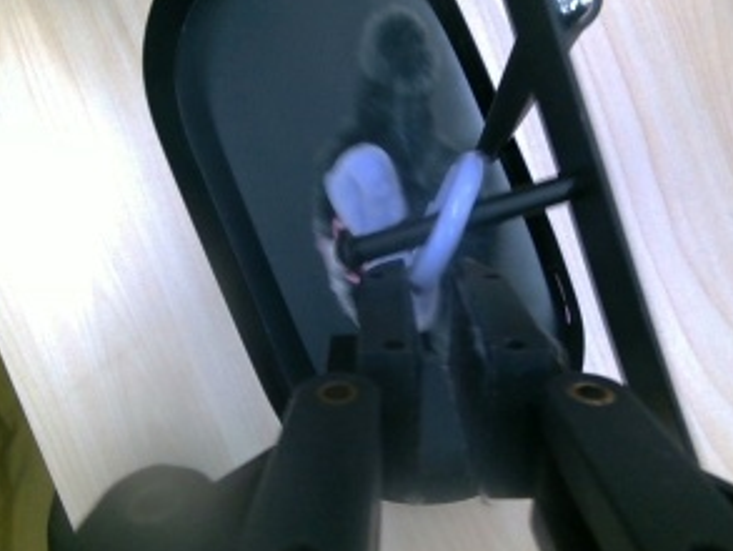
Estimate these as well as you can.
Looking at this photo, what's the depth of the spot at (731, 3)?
24.9 cm
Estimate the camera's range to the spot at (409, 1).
26.5 cm
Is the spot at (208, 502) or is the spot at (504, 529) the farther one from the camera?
the spot at (504, 529)
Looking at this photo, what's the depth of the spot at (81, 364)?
31.2 cm
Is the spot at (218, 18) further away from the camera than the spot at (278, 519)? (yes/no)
yes
